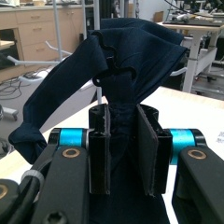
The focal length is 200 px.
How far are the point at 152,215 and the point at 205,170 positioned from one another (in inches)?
1.44

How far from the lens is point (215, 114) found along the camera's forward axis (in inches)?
21.84

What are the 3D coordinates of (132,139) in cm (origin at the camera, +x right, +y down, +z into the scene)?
(1.0, 1.3, 9.5)

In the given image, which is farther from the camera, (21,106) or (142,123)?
(21,106)

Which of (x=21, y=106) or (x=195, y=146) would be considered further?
(x=21, y=106)

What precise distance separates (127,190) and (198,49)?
2108 mm

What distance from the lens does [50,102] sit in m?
0.115

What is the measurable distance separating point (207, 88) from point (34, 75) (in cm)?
211.5

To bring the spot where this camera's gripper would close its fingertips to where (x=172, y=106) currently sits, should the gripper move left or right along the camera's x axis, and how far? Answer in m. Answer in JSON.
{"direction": "right", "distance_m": 0.168}

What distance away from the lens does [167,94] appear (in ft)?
2.256

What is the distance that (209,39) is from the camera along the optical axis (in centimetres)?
274.8

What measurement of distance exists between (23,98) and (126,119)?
2216 millimetres

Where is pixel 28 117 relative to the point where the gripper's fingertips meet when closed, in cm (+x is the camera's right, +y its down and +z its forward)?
(-5.4, -0.4, 0.5)

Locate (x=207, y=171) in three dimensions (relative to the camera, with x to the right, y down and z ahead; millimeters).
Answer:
(28, 18, 62)

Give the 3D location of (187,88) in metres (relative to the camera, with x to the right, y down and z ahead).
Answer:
(0.780, -0.236, 2.126)

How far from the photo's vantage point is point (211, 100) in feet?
2.181

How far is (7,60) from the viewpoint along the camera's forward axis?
2510 millimetres

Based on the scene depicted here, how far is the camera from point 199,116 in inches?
21.35

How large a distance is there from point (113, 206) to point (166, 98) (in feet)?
1.893

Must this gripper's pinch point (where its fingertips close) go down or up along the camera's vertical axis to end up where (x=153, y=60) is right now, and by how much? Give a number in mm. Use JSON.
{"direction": "up", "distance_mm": 32}

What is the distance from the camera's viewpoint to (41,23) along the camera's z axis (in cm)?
268.9

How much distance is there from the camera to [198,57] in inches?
87.40

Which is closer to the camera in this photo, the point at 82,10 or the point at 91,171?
the point at 91,171

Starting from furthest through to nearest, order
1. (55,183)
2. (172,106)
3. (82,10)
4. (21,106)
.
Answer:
1. (82,10)
2. (21,106)
3. (172,106)
4. (55,183)

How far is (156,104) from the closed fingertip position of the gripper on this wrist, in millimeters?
506

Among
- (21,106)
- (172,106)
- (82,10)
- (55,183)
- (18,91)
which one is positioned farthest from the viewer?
(82,10)

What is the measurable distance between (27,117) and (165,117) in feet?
1.491
